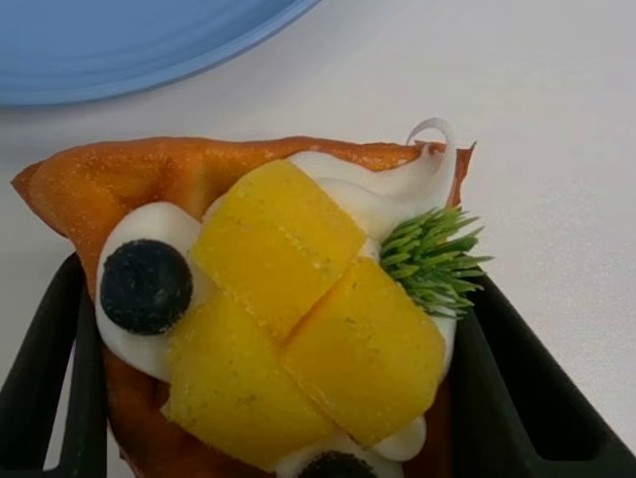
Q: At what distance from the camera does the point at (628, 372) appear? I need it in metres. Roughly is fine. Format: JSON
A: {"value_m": 0.17}
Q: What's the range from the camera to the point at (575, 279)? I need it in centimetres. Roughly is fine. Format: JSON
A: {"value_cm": 17}
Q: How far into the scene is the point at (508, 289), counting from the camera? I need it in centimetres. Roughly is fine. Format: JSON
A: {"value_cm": 17}
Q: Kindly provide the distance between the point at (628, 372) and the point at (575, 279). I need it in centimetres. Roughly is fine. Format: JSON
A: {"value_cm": 3}
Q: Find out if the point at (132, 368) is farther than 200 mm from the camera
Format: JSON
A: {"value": false}
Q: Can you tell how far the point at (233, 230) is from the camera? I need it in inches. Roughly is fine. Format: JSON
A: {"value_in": 4}
